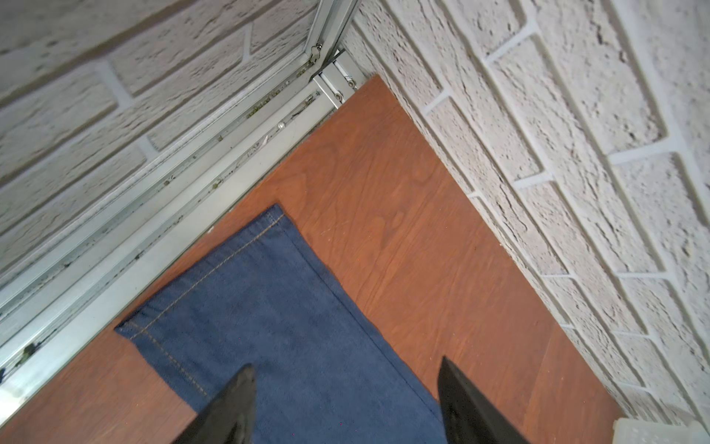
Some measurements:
estimated depth of point (222, 133): 0.288 m
estimated depth of point (313, 235): 0.282 m
estimated depth of point (158, 299): 0.216 m
